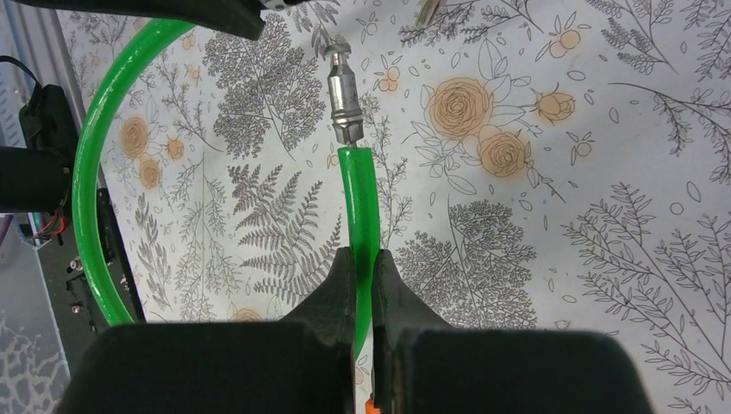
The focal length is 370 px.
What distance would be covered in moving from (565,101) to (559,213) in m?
0.065

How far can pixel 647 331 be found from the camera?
0.661 feet

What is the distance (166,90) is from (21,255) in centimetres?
28.2

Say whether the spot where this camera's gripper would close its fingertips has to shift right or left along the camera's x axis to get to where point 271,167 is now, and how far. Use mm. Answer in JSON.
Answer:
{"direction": "left", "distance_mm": 75}

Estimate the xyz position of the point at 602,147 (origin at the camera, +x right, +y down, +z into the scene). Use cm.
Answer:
(13.2, -3.6, 20.8)

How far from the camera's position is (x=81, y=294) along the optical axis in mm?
380

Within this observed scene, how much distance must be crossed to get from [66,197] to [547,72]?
44.2 centimetres

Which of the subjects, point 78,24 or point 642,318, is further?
point 78,24

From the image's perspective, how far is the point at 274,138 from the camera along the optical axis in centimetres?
29.1

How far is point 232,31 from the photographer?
0.453ft

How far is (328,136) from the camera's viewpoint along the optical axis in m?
0.273

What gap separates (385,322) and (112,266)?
390 millimetres

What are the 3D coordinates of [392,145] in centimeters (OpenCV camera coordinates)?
(1.6, -4.5, 25.5)

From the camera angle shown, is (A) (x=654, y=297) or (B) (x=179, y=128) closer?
(A) (x=654, y=297)

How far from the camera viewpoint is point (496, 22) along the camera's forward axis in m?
0.228

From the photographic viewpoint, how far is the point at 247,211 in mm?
303

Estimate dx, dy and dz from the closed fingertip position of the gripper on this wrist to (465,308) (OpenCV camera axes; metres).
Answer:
(0.062, 0.044, 0.089)

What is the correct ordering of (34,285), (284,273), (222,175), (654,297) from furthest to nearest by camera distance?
(34,285) → (222,175) → (284,273) → (654,297)

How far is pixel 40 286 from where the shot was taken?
41.1 cm

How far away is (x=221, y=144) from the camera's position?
31.1cm

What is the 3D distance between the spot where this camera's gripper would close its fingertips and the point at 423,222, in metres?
0.106

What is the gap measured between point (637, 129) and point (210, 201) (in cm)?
30.7

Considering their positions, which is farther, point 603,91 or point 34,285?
point 34,285

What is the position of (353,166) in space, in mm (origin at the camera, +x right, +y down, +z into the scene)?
(-5, -16, 133)

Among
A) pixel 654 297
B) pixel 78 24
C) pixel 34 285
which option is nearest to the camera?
pixel 654 297

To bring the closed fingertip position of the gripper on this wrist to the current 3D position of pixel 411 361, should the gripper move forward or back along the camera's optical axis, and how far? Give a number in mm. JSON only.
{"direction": "back", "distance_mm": 114}

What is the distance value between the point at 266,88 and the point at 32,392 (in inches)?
17.53
